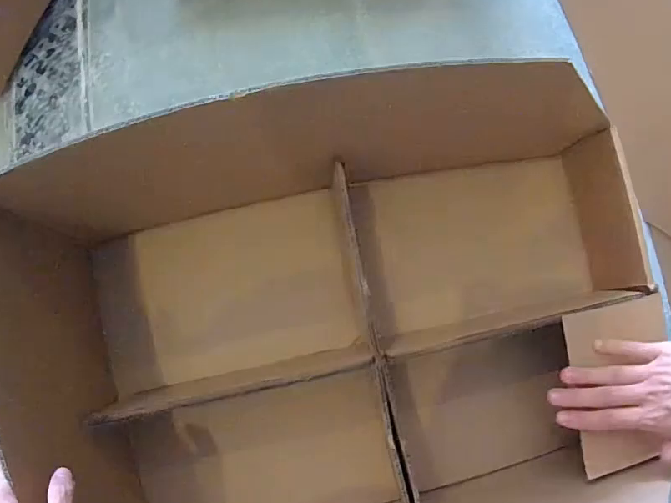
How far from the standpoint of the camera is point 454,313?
45.1 cm

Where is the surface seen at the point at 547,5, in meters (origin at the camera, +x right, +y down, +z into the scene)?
(0.247, -0.319, 0.550)

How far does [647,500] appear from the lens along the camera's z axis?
0.302 metres

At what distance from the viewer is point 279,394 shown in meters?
0.450

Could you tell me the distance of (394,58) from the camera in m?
0.525

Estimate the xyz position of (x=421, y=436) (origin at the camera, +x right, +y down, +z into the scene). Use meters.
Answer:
(0.076, 0.171, 0.446)

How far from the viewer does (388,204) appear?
477 mm

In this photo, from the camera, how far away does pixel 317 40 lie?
51.7 cm

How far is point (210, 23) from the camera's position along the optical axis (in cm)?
51.8

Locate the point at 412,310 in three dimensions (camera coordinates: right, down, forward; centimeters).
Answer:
(7.0, 5.3, 46.0)

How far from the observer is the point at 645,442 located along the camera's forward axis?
335mm

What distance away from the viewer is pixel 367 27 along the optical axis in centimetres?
52.6
